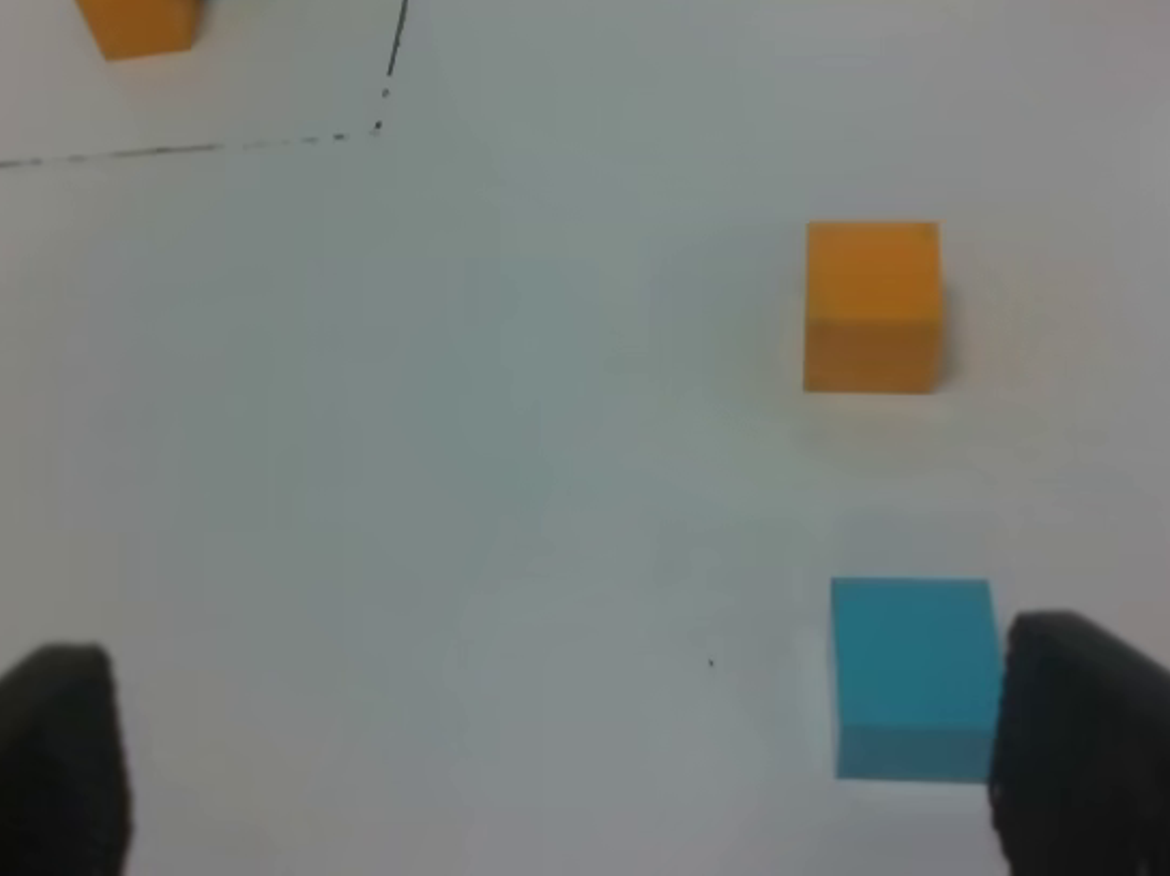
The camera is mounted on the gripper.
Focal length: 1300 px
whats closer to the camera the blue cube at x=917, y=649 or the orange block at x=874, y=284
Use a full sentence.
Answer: In the depth comparison of the blue cube at x=917, y=649 and the orange block at x=874, y=284, the closer one is the blue cube.
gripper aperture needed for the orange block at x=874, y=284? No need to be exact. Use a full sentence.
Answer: The span of the orange block at x=874, y=284 from edge to edge is 4 cm.
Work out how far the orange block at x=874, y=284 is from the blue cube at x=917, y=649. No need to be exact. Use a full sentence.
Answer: The blue cube at x=917, y=649 lies at a distance from the orange block at x=874, y=284 of about 11 cm.
